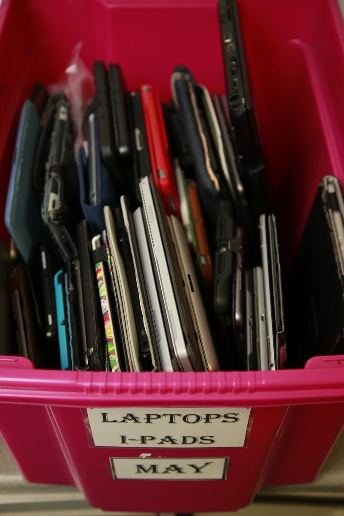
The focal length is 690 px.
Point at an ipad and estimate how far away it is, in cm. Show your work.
Position in the image: (164, 276)
Endpoints: (142, 179), (184, 369)
Apparent span = √((184 - 142)² + (369 - 179)²) = 195 px
Real span ≈ 19.6 cm
Depth = focal length × real span / apparent span = 690 × 19.6 / 195 = 69.4 cm
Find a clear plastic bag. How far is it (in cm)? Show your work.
Position in the image: (77, 90)
Endpoints: (75, 157), (77, 43)
Apparent span = √((77 - 75)² + (157 - 43)²) = 114 px
Real span ≈ 15.7 cm
Depth = focal length × real span / apparent span = 690 × 15.7 / 114 = 95.0 cm
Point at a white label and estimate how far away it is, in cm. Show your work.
Position in the image: (169, 426)
Endpoints: (90, 426), (246, 426)
Apparent span = 246 - 90 = 156 px
Real span ≈ 14.5 cm
Depth = focal length × real span / apparent span = 690 × 14.5 / 156 = 64.1 cm
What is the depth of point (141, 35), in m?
0.928
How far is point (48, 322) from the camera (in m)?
0.761
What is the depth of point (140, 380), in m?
0.592
